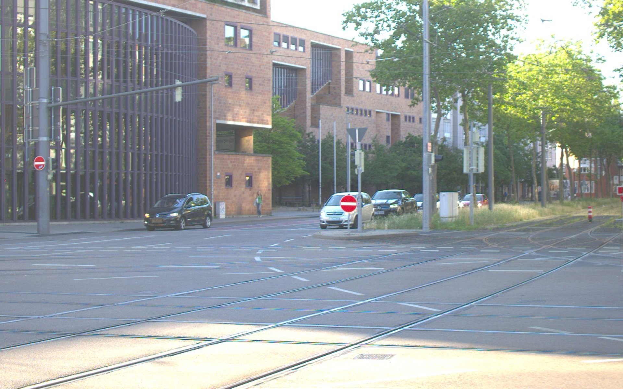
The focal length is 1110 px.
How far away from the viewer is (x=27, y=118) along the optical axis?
54.6 meters

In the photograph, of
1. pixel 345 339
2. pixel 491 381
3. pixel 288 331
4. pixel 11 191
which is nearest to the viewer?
pixel 491 381

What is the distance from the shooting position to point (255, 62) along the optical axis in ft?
247

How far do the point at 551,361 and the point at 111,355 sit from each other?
4308mm

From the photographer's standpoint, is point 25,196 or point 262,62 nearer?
point 25,196

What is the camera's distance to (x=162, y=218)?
169ft

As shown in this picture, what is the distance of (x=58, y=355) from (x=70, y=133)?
38152 mm

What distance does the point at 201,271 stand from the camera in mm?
23498

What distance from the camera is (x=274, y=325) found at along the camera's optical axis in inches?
530

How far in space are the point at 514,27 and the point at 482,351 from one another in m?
52.1

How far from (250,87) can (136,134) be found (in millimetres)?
16308

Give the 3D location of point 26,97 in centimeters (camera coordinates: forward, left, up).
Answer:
(5448, 1387, 455)

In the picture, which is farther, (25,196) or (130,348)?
(25,196)

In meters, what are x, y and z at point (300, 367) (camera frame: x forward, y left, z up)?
(10.22, 0.08, -1.62)

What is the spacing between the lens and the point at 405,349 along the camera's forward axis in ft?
37.5

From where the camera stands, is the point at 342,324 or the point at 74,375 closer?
the point at 74,375

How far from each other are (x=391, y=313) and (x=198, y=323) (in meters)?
2.68

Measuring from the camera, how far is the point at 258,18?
249 ft

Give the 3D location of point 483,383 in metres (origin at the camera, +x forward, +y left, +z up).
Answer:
(9.27, -1.45, -1.60)

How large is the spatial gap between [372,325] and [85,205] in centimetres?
4519

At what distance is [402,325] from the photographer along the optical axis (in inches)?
533

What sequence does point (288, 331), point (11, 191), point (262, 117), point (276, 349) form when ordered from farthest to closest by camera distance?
point (262, 117) > point (11, 191) > point (288, 331) > point (276, 349)

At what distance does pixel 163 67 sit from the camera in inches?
2454
